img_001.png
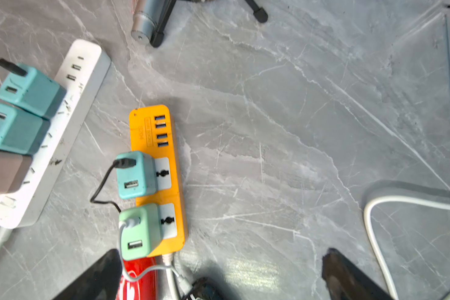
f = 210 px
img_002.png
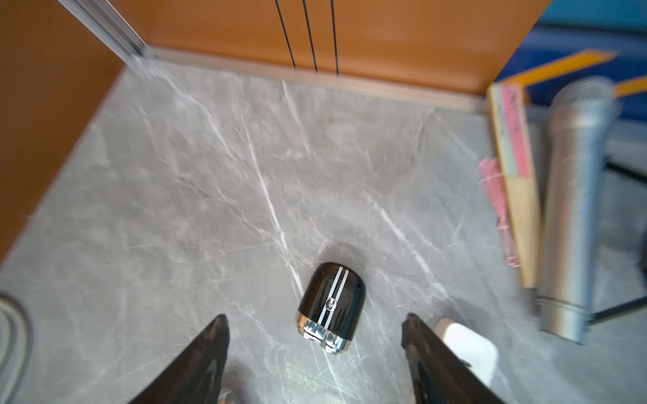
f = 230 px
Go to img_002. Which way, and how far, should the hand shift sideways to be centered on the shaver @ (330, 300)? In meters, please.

0.012 m right.

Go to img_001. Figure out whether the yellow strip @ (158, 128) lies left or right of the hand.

Left.

